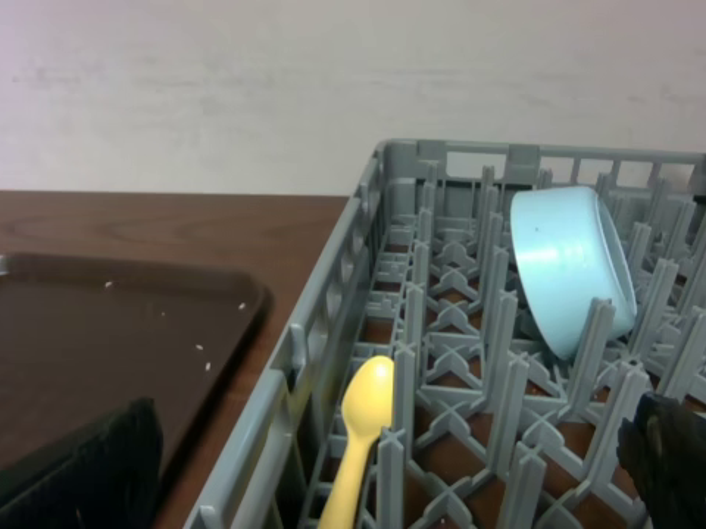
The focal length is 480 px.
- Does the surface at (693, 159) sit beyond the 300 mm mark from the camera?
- Yes
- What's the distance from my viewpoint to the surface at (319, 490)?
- 252 mm
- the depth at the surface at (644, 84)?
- 515 mm
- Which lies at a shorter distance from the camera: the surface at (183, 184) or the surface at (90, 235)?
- The surface at (90, 235)
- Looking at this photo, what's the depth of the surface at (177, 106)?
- 588 mm
